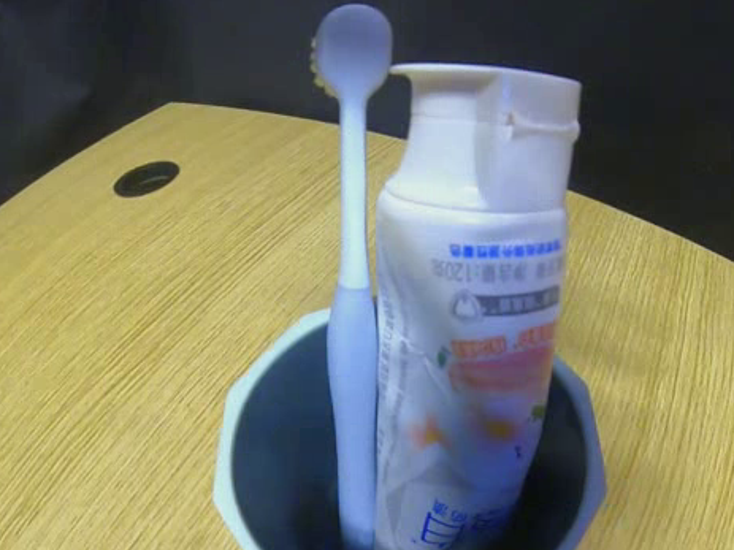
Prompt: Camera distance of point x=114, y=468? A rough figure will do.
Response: ~20 cm.

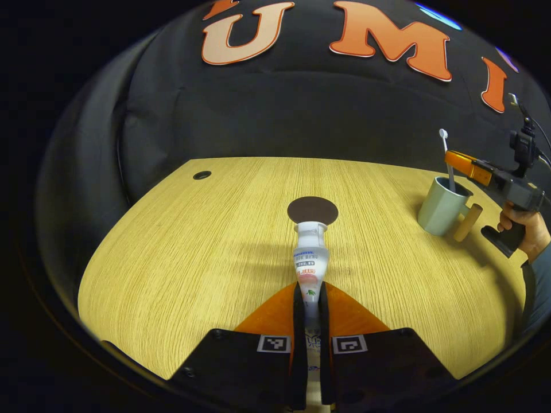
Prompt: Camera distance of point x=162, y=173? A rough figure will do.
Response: ~69 cm.

